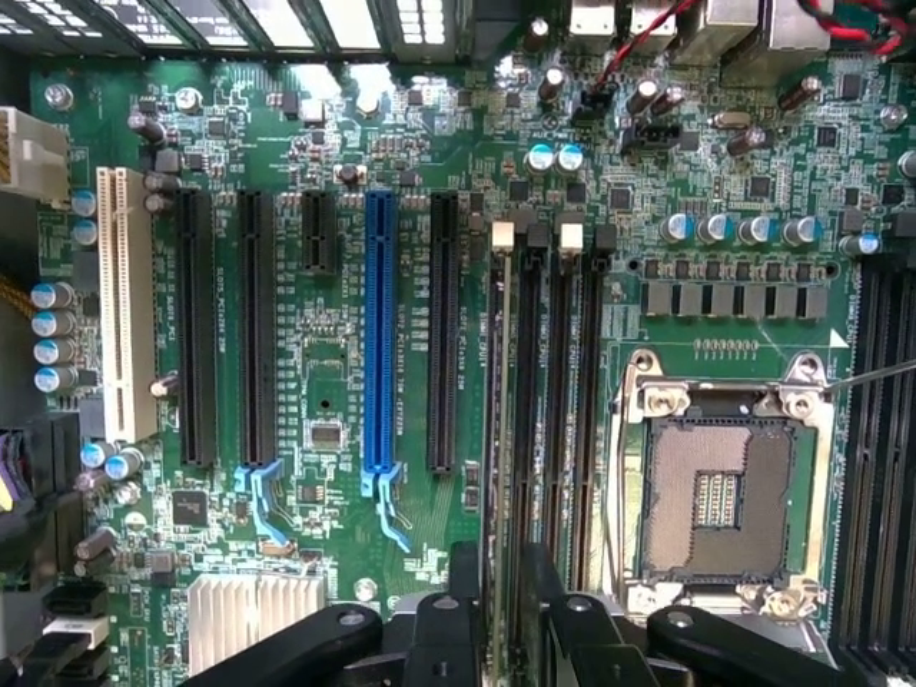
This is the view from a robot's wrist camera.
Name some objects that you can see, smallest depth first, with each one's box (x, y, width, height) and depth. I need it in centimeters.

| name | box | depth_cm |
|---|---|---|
| white power connector | [0, 107, 70, 99] | 16.6 |
| white PCI slot | [96, 167, 61, 275] | 17.1 |
| black PCIe slot | [508, 248, 37, 403] | 17.3 |
| black PCIe slot | [570, 250, 38, 340] | 17.5 |
| black PCIe slot | [238, 190, 38, 278] | 17.8 |
| black RAM slot | [301, 190, 37, 85] | 17.9 |
| black PCIe slot | [427, 192, 32, 283] | 18.2 |
| black RAM slot | [175, 190, 43, 278] | 18.2 |
| blue PCIe slot | [361, 190, 48, 361] | 18.4 |
| black PCIe slot | [542, 253, 33, 309] | 18.7 |
| green motherboard | [31, 53, 882, 634] | 19.0 |
| silver heatsink | [187, 574, 138, 102] | 19.4 |

